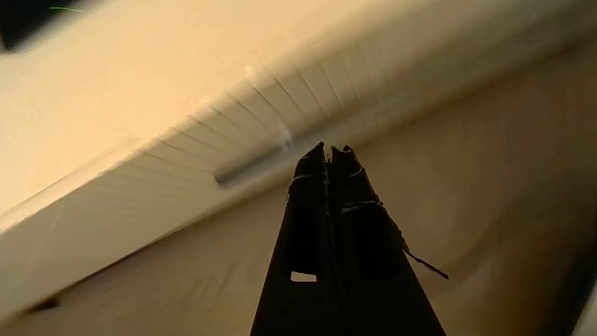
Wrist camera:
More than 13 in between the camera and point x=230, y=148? yep
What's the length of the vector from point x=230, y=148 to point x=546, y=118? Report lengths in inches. approximately 21.5 in
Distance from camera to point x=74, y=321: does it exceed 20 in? yep
